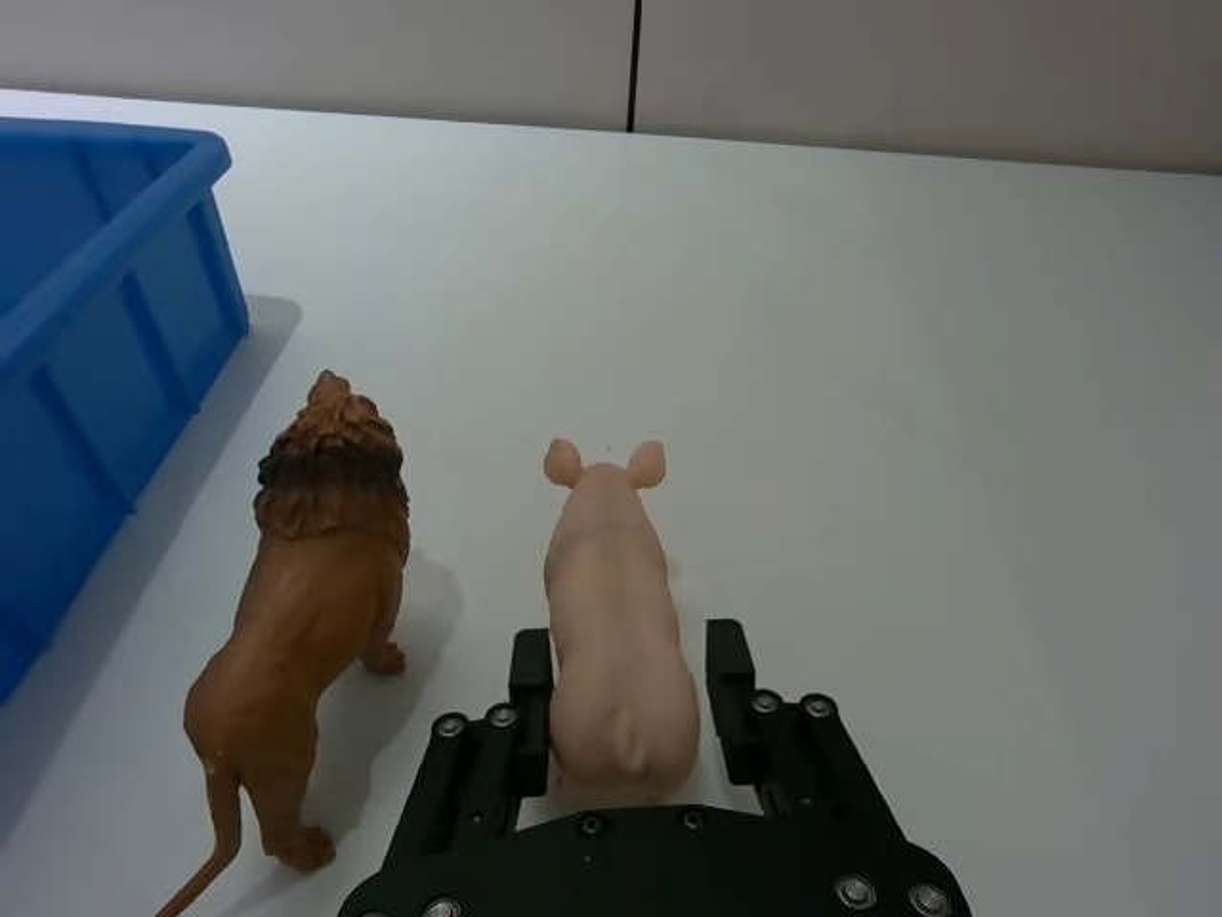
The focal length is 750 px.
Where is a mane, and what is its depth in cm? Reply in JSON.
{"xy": [329, 472], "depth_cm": 16.0}
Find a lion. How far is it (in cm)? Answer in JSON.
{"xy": [325, 583], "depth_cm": 15.4}
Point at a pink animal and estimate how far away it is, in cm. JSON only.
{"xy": [625, 707], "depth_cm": 14.9}
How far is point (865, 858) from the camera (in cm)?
10.3
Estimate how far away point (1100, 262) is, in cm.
37.4
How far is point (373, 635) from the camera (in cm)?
17.2
